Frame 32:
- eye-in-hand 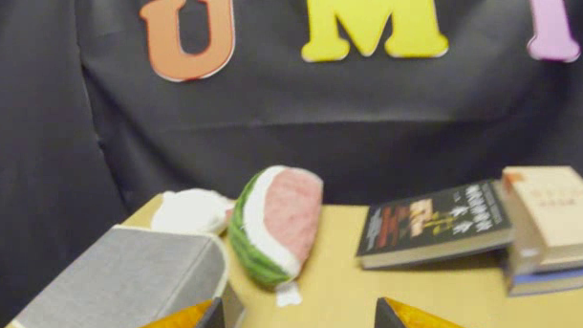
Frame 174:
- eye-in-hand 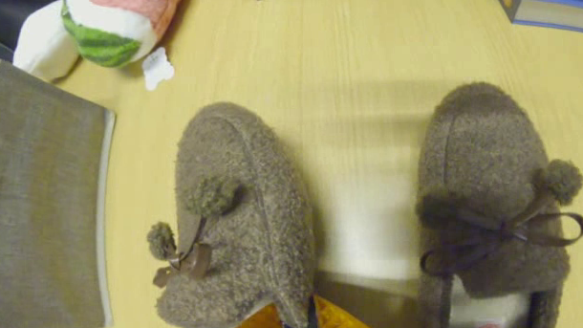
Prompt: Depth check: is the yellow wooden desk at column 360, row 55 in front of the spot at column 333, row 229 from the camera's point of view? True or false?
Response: false

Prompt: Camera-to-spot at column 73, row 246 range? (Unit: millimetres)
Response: 229 mm

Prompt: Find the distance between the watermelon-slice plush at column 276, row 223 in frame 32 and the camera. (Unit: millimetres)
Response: 475 mm

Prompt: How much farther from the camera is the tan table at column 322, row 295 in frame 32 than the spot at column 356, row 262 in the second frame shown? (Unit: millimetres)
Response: 261 mm

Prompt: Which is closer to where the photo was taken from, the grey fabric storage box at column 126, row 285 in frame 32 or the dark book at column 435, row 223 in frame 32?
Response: the grey fabric storage box

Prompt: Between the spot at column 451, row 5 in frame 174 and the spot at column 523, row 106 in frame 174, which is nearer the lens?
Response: the spot at column 523, row 106 in frame 174

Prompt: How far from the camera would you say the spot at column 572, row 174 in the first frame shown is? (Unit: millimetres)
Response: 420 mm

